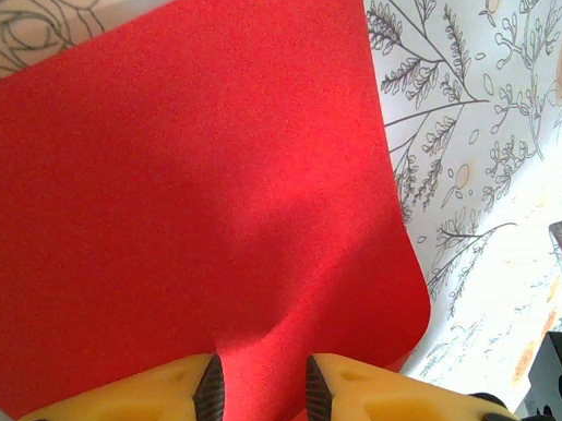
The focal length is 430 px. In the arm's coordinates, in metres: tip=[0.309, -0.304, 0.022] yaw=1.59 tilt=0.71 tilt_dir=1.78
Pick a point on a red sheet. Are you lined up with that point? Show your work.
Red sheet: at (171, 191)
Going straight down, the gripper lands at: (248, 359)
Offset right in the picture ≈ -0.015 m
Offset up in the picture ≈ 0.043 m
Picture right, in the arm's axes = (cos(yaw), sin(yaw)) = (cos(1.59), sin(1.59)) = (-0.019, 1.000)
Picture up, in the arm's axes = (-sin(yaw), cos(yaw)) = (-1.000, -0.019)
Move = offset right × picture right + offset up × picture up = -0.015 × (-0.019, 1.000) + 0.043 × (-1.000, -0.019) = (-0.043, -0.016) m
New position = tip + move = (0.309, -0.304) + (-0.043, -0.016) = (0.266, -0.320) m
Length of the move = √((-0.043)² + (-0.016)²) = 0.046 m
Lined up (within 0.02 m)? 0.046 ≥ 0.02, so no
